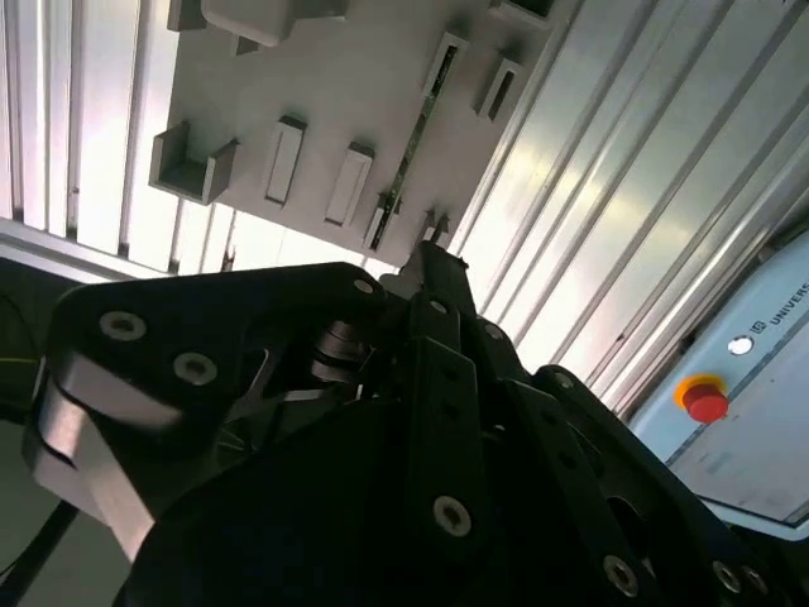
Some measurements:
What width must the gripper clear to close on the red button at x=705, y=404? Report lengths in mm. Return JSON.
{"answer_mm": 27}
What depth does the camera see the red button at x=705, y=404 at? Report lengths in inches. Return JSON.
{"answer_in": 14.6}
